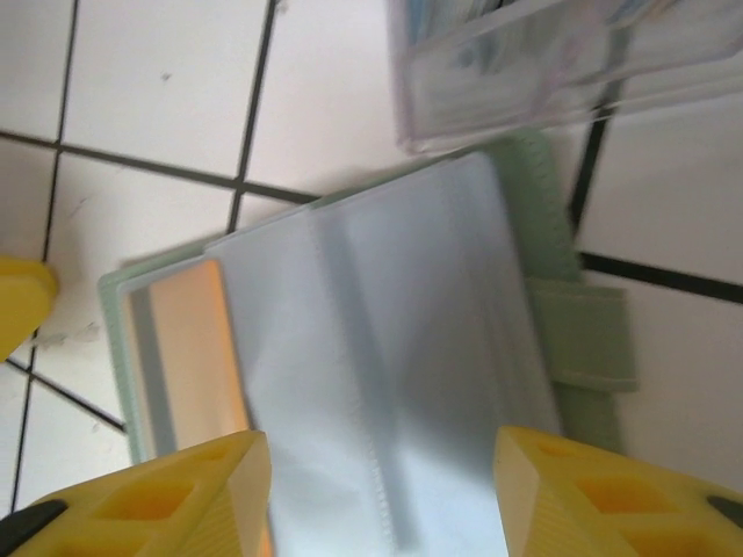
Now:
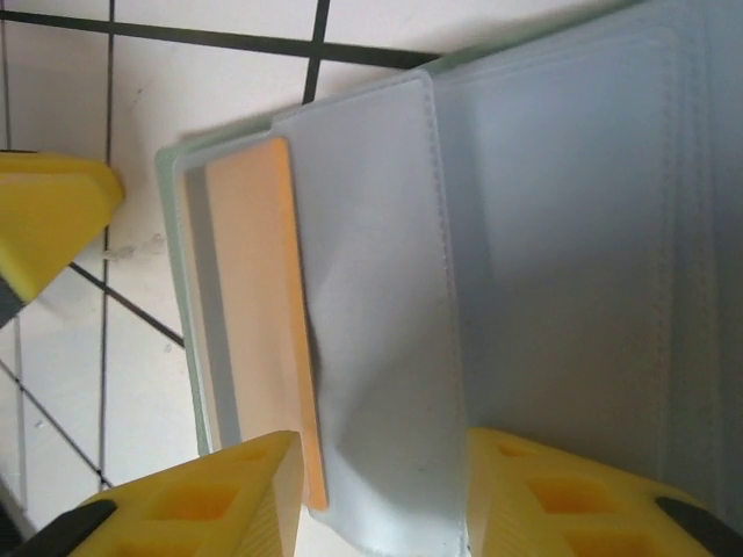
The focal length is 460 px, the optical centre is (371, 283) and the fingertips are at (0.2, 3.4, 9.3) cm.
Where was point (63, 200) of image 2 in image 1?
[8, 297]
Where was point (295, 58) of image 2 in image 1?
[222, 191]
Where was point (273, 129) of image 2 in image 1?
[205, 254]
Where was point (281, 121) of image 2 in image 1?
[211, 247]
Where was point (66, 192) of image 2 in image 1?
[12, 290]
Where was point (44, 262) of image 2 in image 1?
out of view
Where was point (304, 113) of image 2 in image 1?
[228, 240]
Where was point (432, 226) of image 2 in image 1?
[329, 316]
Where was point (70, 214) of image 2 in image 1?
[13, 309]
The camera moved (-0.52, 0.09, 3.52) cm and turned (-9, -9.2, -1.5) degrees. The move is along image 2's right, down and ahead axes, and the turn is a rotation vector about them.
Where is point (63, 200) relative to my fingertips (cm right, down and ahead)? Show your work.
In image 1: (8, 297)
Lens distortion: small
Without the rotation = (8, 297) rotated by (9, 9.2, 1.5) degrees = (113, 219)
Disparity in x = 113 − 63 = 50 px
Pixels from centre = 113 − 371 = -258 px
Depth = (focal length × move right − pixels from centre × move ahead) / disparity = (460 × (-0.52) − (-258) × 3.52) / 50 = (-239.2 − (-908.16)) / 50 = 668.96 / 50 = 13.4 cm
Right of the camera ≈ -9.1 cm
Down from the camera ≈ -2.5 cm
From the fingertips = (right, down, depth) − fingertips = (-9.1, -2.5, 13.4) − (0.2, 3.4, 9.3) = (-9.3, -5.9, 4.1) cm
If I closed now, would that point be between the fingertips? no
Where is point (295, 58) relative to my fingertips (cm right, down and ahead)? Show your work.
In image 1: (222, 191)
Lens distortion: small
Without the rotation = (222, 191) rotated by (9, 9.2, 1.5) degrees = (299, 115)
Disparity in y = 115 − 58 = 57 px
Pixels from centre = 115 − 283 = -168 px
Depth = (focal length × move down − pixels from centre × move ahead) / disparity = (460 × 0.09 − (-168) × 3.52) / 57 = (41.4 − (-591.36)) / 57 = 632.76 / 57 = 11.1 cm
Right of the camera = (x − centre x) × depth / focal length = (295 − 371) × 11.1 / 460 = -1.8 cm
Down from the camera = (y − centre y) × depth / focal length = (58 − 283) × 11.1 / 460 = -5.4 cm
From the fingertips = (right, down, depth) − fingertips = (-1.8, -5.4, 11.1) − (0.2, 3.4, 9.3) = (-2.0, -8.8, 1.8) cm
If I closed now, would that point be between the fingertips? no
